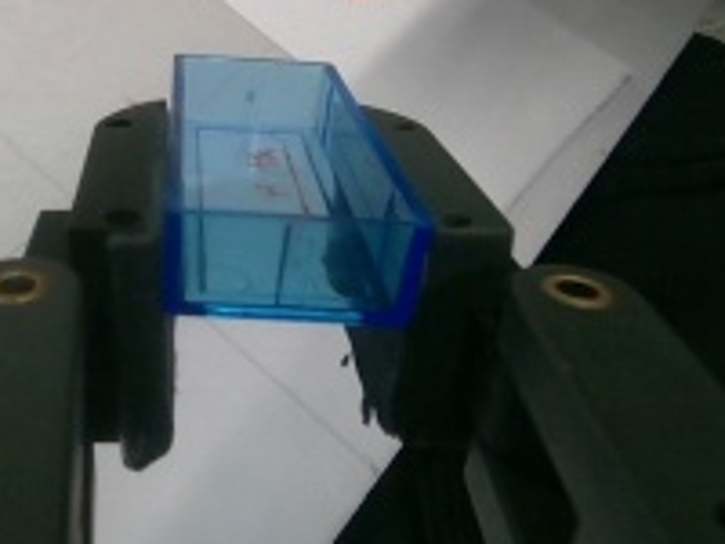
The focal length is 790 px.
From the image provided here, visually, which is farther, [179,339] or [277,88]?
[179,339]

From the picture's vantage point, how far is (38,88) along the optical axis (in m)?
0.220

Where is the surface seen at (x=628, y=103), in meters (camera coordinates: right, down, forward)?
(0.096, -0.063, 0.315)

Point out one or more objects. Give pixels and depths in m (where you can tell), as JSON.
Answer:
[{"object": "paper", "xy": [447, 30], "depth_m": 0.299}, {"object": "clear blue stamp cap", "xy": [295, 197]}]

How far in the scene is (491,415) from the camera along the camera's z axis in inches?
3.65

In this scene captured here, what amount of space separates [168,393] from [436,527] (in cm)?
19.0

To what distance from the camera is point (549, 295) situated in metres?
0.086

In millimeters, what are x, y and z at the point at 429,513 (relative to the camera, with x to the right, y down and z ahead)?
(20, 77, 262)

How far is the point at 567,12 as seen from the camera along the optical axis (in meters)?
0.330

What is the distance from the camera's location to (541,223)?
0.270 m

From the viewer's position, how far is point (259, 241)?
0.088 m

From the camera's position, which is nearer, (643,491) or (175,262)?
(643,491)

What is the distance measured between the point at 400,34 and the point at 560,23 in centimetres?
7.3

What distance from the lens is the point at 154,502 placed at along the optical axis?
17.9cm

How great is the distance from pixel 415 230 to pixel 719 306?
0.228 metres

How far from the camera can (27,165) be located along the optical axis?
20.7 cm

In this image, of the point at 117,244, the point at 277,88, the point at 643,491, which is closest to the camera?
the point at 643,491
